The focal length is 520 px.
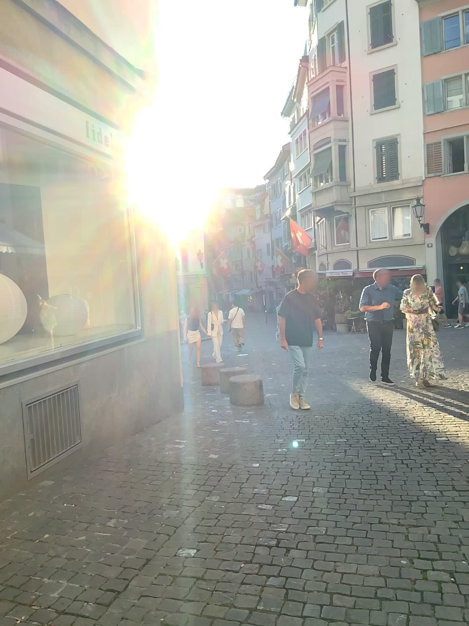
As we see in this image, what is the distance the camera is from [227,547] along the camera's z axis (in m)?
2.91

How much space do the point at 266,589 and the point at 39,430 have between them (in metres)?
2.35

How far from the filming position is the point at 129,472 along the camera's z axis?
4211mm

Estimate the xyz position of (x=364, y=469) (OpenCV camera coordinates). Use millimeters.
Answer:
(1044, 1305, 4160)

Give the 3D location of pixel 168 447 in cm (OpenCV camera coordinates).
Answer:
(-61, 134, 492)

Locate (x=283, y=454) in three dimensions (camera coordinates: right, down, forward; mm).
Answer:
(448, 1333, 4668)

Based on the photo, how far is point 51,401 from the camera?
13.9ft

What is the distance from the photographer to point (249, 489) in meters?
3.82

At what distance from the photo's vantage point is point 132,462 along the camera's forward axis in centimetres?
446

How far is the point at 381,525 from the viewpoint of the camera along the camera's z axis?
3111 millimetres

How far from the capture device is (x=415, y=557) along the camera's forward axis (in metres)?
2.71

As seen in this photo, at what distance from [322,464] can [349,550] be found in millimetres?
1520

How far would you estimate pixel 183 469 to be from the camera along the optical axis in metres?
4.30

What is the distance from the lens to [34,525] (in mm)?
3205

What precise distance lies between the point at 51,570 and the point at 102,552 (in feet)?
0.93
